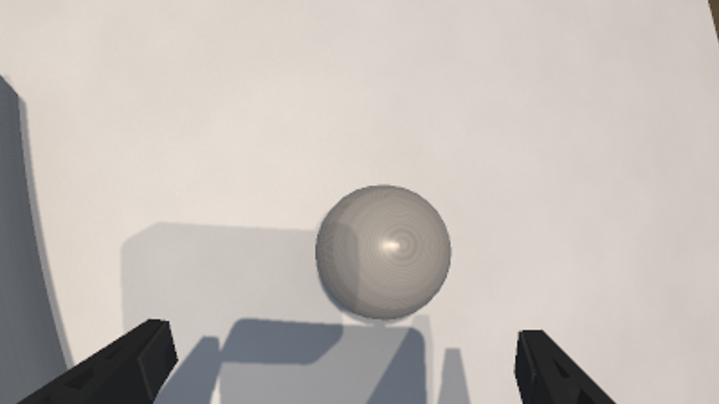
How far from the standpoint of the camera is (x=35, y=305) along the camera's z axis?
0.136 meters

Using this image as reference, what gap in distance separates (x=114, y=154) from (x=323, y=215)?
7.3 centimetres

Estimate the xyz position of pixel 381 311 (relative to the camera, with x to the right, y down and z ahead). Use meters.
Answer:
(0.006, 0.030, 0.142)

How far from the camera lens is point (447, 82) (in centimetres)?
19.4

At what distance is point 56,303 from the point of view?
0.490 feet

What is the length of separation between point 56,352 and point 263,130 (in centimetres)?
10.0

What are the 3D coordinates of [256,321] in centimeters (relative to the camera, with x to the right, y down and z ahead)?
(-3.3, 3.8, 16.3)

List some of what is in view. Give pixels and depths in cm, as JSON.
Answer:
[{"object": "ball", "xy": [382, 251], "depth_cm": 13.5}]

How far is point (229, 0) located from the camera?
18.1 cm

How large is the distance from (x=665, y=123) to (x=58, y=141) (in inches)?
9.93

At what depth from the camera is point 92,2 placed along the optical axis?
0.170 meters

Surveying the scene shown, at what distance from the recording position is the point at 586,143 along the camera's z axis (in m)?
0.203

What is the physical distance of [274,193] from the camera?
172mm

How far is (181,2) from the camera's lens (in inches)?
6.98
